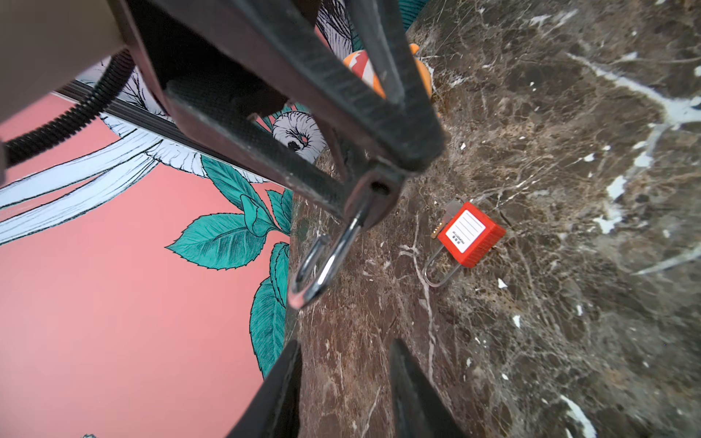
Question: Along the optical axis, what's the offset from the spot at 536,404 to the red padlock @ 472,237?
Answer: Depth difference is 53 millimetres.

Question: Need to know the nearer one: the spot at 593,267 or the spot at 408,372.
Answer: The spot at 408,372 is the nearer one.

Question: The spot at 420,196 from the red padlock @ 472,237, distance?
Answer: About 105 millimetres, straight-line.

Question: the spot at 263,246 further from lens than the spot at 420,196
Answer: Yes.

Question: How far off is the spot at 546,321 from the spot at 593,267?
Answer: That's roughly 47 millimetres.

